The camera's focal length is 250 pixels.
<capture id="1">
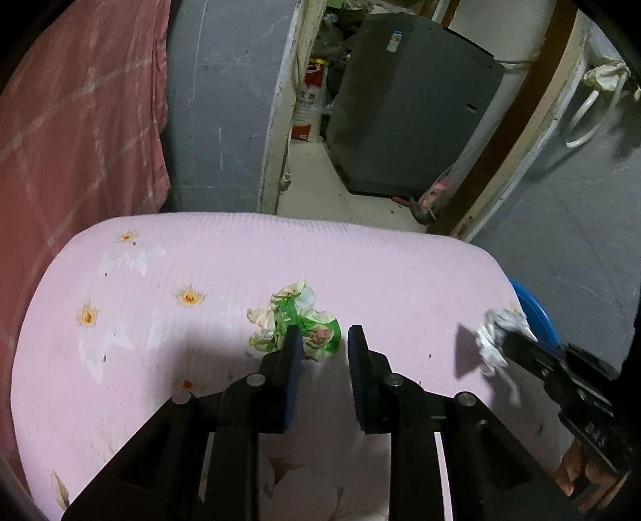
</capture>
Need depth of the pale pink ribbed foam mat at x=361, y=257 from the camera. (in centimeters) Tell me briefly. About 18.3 cm.
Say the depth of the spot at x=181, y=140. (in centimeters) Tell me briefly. 40.0 cm or so.
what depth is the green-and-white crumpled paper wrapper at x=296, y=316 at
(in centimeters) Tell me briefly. Close to 13.4 cm.
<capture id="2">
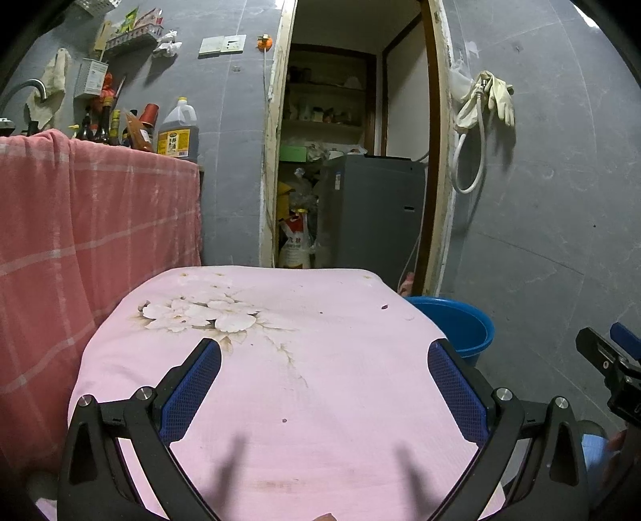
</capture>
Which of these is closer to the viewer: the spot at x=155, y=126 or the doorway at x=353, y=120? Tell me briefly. Closer: the spot at x=155, y=126
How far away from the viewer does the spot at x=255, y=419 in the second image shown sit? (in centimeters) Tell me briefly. 15.2 cm, roughly.
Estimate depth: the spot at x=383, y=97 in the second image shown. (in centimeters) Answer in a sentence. That's 168.4 cm.
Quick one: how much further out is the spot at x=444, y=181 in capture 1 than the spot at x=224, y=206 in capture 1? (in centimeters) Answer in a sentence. The spot at x=444, y=181 in capture 1 sits 42.8 cm further back.
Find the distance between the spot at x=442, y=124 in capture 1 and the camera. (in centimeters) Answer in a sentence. That's 79.0 cm.
